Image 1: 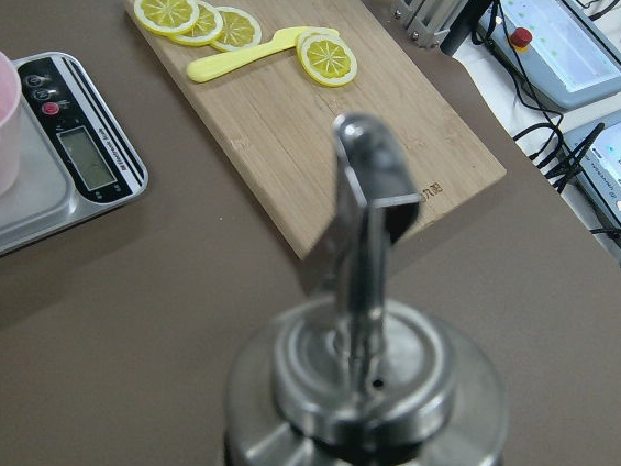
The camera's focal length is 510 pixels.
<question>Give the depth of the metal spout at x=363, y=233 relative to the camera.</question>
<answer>Approximately 125 millimetres</answer>
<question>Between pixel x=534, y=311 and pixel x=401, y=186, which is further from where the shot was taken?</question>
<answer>Pixel x=534, y=311</answer>
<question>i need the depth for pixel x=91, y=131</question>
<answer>Approximately 383 millimetres</answer>
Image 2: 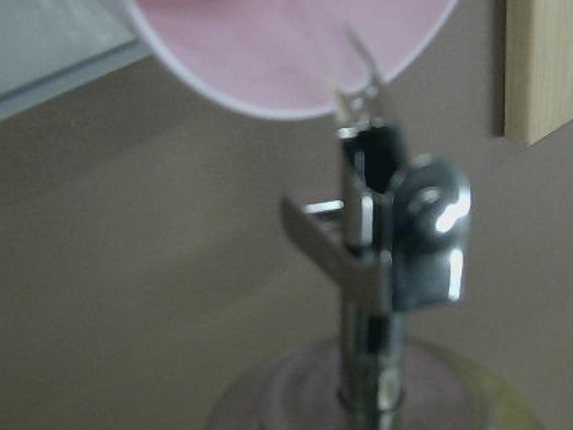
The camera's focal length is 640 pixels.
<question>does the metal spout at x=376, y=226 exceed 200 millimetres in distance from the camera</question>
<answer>No</answer>
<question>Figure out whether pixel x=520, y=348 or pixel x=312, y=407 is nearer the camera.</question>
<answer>Pixel x=312, y=407</answer>
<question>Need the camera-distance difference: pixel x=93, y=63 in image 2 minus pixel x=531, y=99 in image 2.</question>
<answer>Approximately -151 millimetres</answer>
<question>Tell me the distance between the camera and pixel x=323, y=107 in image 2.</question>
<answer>Approximately 115 millimetres</answer>
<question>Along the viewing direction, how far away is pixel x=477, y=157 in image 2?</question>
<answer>Approximately 349 millimetres</answer>
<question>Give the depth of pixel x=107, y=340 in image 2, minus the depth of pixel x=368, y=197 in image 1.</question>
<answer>144 millimetres</answer>
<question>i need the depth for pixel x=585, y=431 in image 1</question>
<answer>Approximately 424 millimetres</answer>
